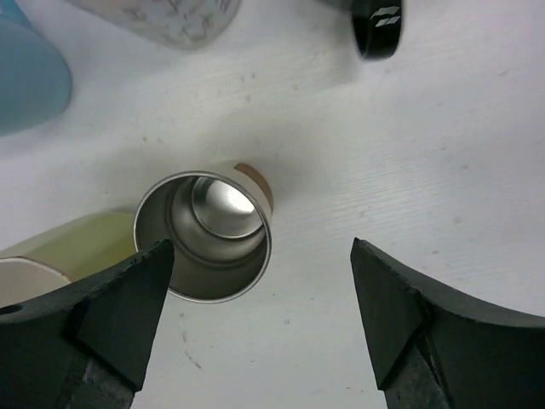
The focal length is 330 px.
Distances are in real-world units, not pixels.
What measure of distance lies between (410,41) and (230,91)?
127 millimetres

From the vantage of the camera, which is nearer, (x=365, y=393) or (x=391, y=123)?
(x=391, y=123)

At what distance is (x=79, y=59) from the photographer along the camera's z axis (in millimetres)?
240

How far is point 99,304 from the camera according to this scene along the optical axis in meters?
0.086

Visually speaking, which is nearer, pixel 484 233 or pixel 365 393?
pixel 484 233

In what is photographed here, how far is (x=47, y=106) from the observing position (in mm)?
225

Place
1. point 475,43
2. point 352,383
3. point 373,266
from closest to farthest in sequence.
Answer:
point 373,266 → point 475,43 → point 352,383

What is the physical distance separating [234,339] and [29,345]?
0.832ft

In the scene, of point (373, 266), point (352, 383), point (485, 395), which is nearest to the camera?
point (485, 395)

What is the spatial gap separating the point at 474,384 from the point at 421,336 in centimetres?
2.1

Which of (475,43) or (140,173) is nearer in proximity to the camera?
(475,43)

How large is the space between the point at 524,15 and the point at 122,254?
0.971 feet

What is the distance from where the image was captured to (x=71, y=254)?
0.175 meters

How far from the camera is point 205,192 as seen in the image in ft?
0.848

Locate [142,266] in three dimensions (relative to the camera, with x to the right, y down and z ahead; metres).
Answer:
(-0.047, 0.020, 0.114)

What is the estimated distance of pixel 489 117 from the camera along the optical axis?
229 mm

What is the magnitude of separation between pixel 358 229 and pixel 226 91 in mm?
143

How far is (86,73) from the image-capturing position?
24.3 cm

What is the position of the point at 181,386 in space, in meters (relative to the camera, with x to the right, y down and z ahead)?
(-0.093, 0.174, 0.319)

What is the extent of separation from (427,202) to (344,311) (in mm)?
112

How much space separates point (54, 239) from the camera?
18.3 cm

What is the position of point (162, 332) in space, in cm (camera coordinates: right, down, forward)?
(-10.6, 11.5, 30.2)

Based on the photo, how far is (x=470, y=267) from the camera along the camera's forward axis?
26.0 centimetres
